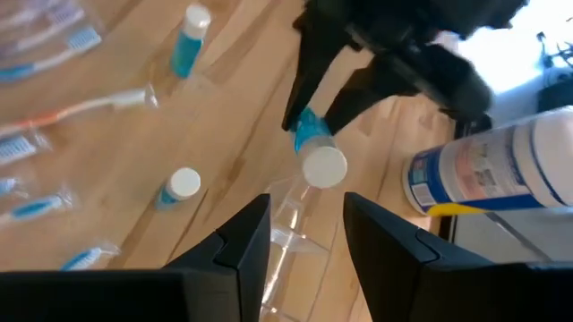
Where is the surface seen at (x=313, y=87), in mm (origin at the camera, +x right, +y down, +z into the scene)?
(21, -52, 213)

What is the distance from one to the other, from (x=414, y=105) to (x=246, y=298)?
54.0cm

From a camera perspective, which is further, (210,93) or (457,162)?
(457,162)

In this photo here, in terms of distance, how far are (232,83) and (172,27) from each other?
0.094 metres

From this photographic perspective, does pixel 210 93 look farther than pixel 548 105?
No

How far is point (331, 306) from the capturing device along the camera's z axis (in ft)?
1.169

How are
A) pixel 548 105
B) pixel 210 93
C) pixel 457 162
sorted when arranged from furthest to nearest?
pixel 548 105, pixel 457 162, pixel 210 93

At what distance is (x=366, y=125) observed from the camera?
1.500ft

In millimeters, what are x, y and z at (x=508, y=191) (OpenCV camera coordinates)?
(261, 39, 338)

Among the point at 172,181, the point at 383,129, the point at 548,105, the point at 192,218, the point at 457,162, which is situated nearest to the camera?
the point at 172,181

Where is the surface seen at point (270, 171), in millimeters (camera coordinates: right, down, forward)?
(-17, 15, 362)

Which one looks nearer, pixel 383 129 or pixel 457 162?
pixel 457 162

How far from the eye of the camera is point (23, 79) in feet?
0.860

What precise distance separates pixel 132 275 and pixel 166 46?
1.157 ft

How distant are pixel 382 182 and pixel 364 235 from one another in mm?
380

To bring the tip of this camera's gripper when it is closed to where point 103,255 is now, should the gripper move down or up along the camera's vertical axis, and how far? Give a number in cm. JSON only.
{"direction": "down", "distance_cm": 6.8}

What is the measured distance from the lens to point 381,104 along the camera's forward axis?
1.600ft

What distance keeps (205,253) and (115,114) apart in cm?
28.5

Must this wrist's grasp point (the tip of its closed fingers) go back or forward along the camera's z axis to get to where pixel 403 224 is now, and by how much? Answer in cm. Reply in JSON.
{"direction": "back", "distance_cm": 3.0}

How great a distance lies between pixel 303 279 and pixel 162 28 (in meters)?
0.339

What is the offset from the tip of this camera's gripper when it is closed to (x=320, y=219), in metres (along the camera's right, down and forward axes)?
(0.035, 0.060, 0.270)

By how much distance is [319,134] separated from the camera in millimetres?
163

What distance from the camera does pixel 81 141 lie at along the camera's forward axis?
0.273 m

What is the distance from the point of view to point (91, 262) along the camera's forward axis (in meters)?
0.253

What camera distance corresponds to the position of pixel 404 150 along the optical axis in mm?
484

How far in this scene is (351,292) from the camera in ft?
1.227

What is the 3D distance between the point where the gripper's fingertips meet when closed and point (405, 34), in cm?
12.7
